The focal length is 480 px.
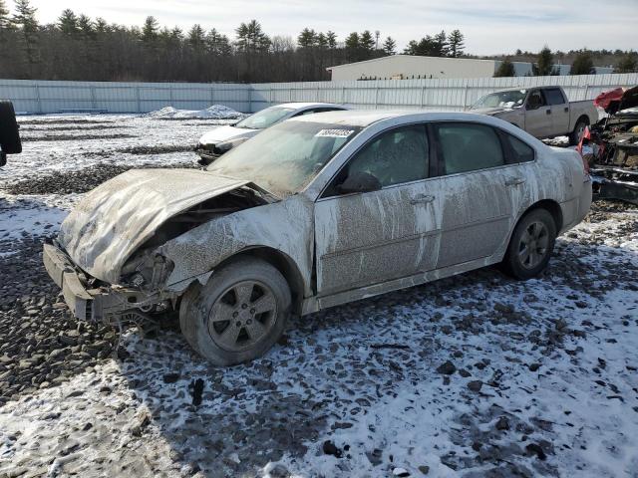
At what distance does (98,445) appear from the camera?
266cm

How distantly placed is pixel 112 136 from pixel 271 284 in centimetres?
1733

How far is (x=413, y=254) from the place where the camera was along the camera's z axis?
157 inches

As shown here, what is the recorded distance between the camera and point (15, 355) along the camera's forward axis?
3.55m

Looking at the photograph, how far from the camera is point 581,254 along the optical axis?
5.76 meters

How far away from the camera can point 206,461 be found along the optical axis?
8.39ft

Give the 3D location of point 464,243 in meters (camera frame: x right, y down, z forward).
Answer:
(1.29, 0.04, 4.29)

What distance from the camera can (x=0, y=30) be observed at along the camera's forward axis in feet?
185

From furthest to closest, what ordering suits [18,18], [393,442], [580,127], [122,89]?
1. [18,18]
2. [122,89]
3. [580,127]
4. [393,442]

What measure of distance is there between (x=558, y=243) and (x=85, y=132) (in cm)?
1935

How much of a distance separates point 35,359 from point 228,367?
4.64 feet

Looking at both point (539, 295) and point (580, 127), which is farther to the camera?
point (580, 127)

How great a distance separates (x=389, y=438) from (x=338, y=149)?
212cm

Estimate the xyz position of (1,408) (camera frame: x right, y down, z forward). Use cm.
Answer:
(-196, 105, 297)

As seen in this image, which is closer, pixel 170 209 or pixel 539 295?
pixel 170 209

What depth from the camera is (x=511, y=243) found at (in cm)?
473

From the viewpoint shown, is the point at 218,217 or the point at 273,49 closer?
the point at 218,217

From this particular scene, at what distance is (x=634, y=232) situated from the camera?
6.62m

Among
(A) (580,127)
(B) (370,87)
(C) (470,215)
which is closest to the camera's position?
(C) (470,215)

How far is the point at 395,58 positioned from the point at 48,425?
53246 mm

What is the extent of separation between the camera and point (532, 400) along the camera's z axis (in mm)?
3072

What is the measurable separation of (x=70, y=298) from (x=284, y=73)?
7054cm

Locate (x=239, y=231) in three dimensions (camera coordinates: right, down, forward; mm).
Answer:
(-527, -50, 3189)
